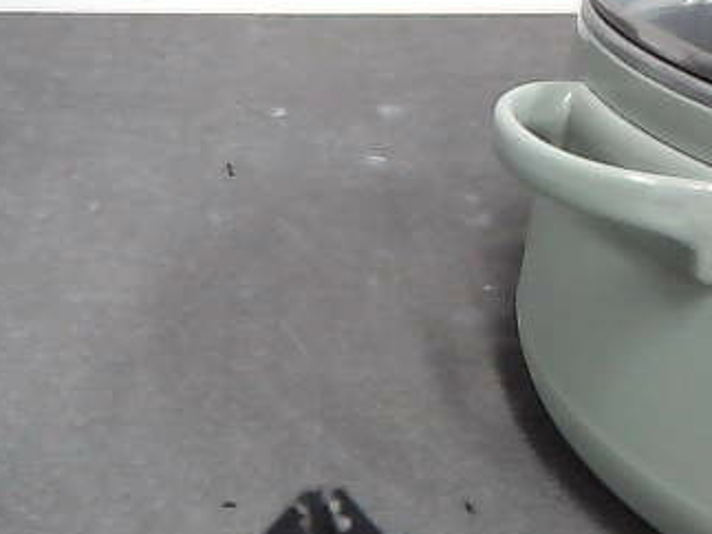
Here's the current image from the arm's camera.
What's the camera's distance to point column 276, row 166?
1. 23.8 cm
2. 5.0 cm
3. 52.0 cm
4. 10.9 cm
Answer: 3
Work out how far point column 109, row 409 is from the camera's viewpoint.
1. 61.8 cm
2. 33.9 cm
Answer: 2
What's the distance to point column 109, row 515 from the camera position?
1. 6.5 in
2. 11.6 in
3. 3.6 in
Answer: 2
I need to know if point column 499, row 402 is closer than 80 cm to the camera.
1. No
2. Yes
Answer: 2
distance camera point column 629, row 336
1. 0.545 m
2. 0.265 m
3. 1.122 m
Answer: 2
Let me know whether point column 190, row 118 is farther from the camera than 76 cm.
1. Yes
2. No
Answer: 2
